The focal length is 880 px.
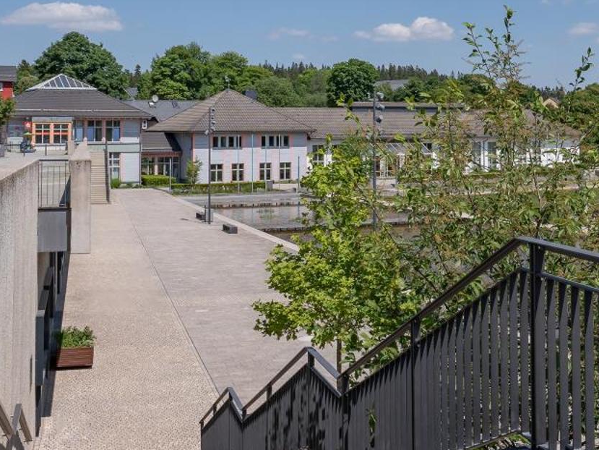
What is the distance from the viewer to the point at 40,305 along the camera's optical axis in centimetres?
1559

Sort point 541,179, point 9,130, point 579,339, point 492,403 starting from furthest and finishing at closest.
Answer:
1. point 9,130
2. point 541,179
3. point 492,403
4. point 579,339

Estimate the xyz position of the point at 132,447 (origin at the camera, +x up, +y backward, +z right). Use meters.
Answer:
(-3.07, -12.73, -2.27)

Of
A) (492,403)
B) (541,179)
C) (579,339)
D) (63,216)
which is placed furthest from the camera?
(63,216)

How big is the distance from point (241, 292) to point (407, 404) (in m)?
17.9

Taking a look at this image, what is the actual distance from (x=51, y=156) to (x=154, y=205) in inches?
889

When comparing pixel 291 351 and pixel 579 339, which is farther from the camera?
pixel 291 351

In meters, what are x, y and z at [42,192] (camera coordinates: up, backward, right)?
(0.72, -19.28, -5.35)

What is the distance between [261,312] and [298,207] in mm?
39713

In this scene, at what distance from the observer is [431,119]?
8.05 m

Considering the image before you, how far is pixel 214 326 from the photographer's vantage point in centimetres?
1974

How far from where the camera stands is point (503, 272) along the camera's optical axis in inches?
253

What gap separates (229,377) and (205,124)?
56588 mm

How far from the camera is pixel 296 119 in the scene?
79.7m

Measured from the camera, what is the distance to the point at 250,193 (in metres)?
63.9

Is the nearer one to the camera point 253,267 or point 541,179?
point 541,179

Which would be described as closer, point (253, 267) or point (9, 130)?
point (253, 267)

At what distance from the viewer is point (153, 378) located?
16.0 metres

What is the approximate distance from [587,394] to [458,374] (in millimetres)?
1239

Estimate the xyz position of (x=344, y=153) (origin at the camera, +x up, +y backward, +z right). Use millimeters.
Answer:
(866, -10617, 555)

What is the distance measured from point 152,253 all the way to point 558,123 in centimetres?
2528

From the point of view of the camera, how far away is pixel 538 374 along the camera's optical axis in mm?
4060

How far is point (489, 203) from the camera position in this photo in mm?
7036
